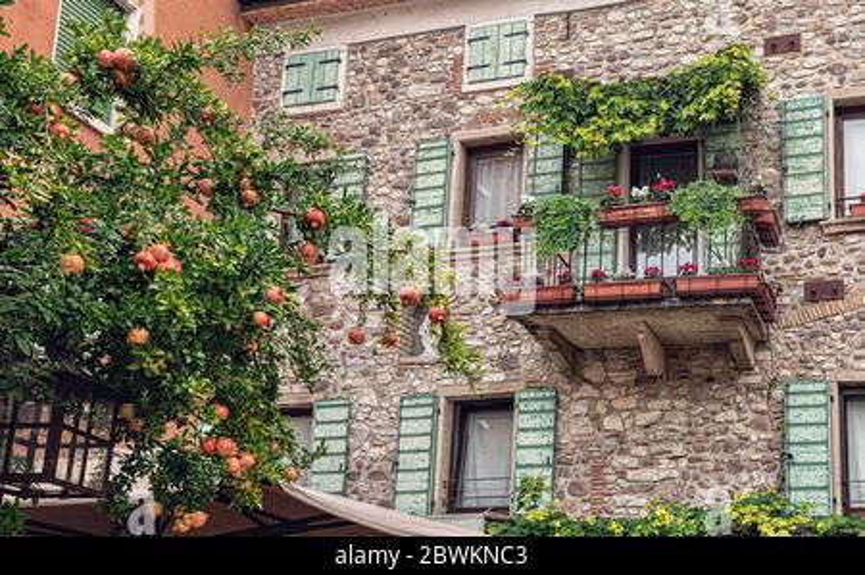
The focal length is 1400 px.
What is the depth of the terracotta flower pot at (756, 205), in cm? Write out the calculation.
Opposite edges: (737, 205), (771, 204)
Actual size ≈ 29.4 cm
Size in pixels = √((771 − 737)² + (205 − 204)²) = 34 px
Depth = focal length × actual size / size in pixels = 1400 × 29.4 / 34 = 1210.6 cm
